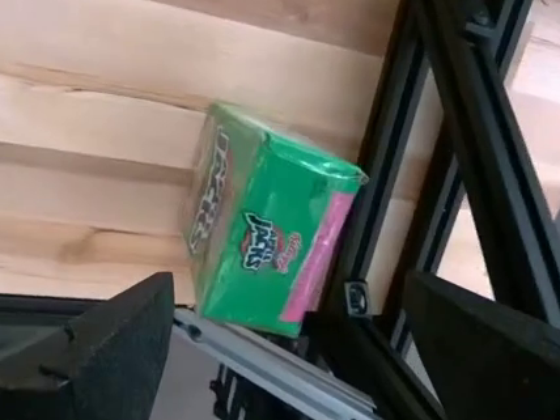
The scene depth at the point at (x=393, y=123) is 10.6 inches.
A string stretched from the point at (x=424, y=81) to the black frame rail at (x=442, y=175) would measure 2.6 inches.
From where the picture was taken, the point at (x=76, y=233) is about 10.2 inches away.
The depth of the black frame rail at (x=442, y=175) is 11.5 inches.
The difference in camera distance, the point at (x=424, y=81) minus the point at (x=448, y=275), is -2.7 inches.
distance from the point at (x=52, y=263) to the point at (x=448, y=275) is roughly 11.1 inches
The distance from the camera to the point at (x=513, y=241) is 6.7 inches.
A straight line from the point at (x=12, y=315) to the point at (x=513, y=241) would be 11.3 inches long.
